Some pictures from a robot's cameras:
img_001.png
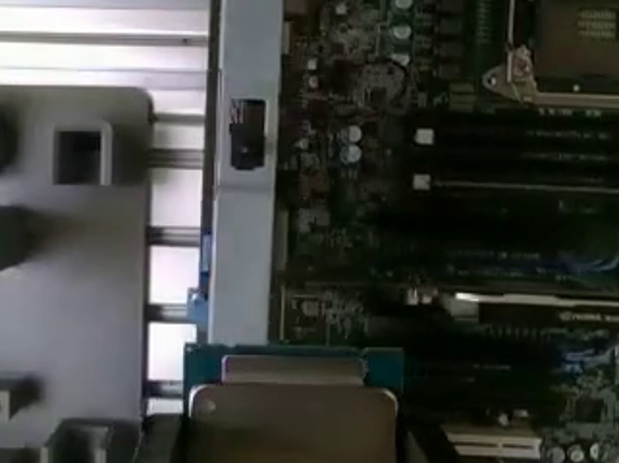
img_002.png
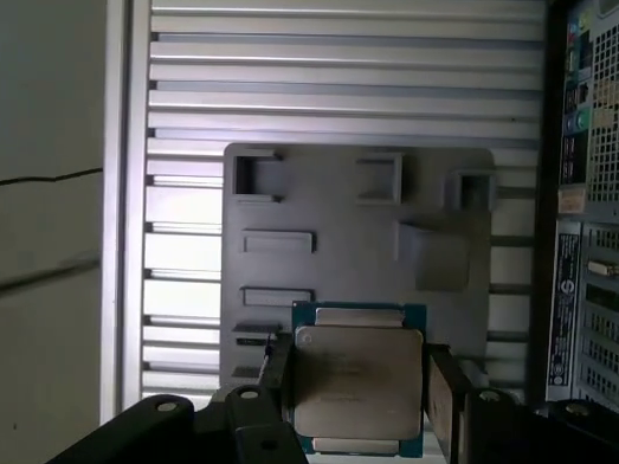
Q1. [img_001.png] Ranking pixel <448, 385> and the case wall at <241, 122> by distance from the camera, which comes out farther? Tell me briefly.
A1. The farther one is pixel <448, 385>.

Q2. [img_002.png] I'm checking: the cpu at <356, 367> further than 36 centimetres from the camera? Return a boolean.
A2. False

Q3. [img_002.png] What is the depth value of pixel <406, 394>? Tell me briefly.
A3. 15.7 centimetres from the camera.

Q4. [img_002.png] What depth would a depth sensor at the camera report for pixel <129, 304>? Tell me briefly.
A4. Maybe 40.4 centimetres.

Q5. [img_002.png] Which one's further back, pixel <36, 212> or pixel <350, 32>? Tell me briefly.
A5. Pixel <36, 212> lies farther out.

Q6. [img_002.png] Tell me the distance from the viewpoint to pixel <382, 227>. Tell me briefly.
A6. Estimated at 37.7 centimetres.

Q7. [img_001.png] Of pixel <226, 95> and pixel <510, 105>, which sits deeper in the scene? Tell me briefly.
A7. The farther one is pixel <510, 105>.

